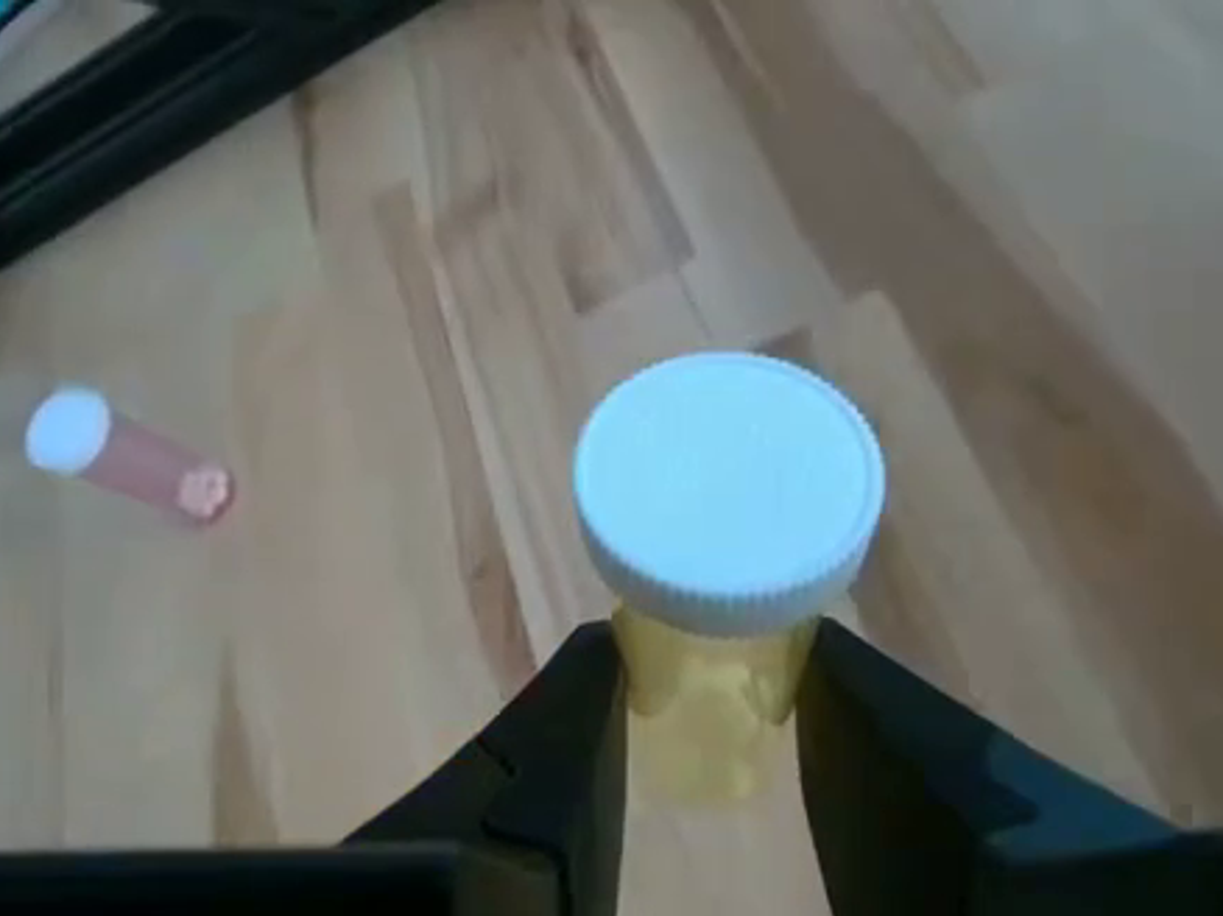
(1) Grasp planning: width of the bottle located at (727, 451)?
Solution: About 2.1 centimetres across.
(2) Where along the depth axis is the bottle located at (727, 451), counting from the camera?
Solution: Around 7.8 centimetres.
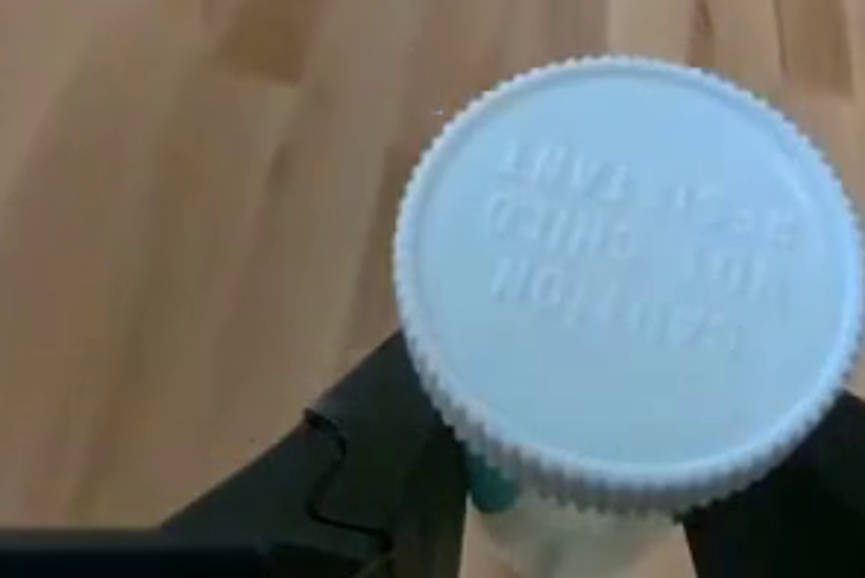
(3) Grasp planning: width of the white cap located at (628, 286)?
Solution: About 3.2 centimetres across.
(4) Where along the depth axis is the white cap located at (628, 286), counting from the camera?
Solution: Around 6.5 centimetres.
